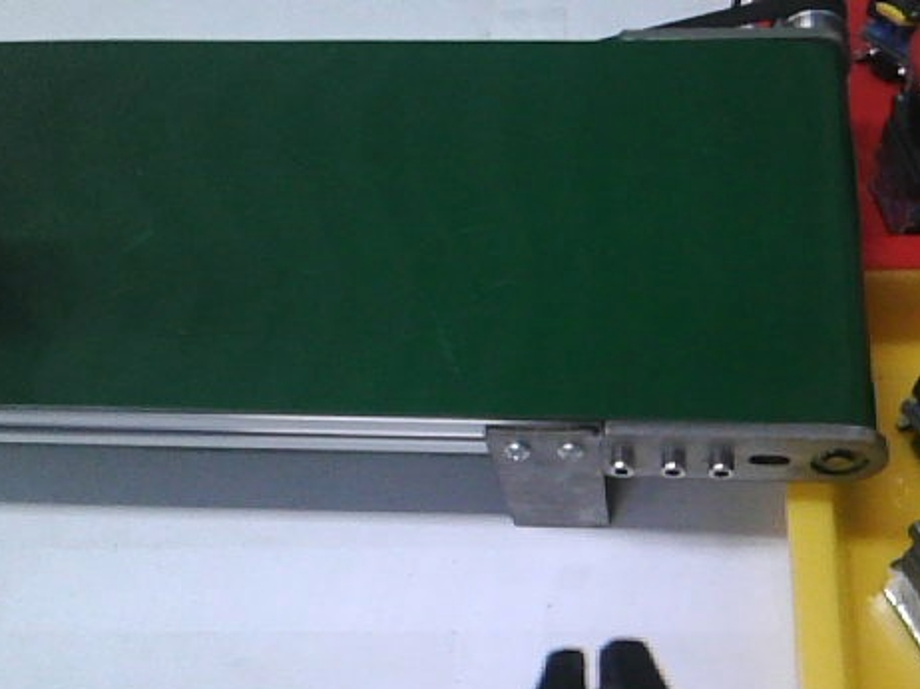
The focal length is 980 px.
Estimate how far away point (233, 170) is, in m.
0.324
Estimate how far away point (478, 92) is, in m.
0.335
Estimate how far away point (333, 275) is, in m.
0.304
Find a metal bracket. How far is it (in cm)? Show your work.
Position in the image: (548, 468)
Opposite edges: (498, 476), (602, 476)
Apparent span = 602 - 498 = 104 px
Real span ≈ 3.2 cm
Depth = focal length · real span / apparent span = 980 · 3.2 / 104 = 30.2 cm
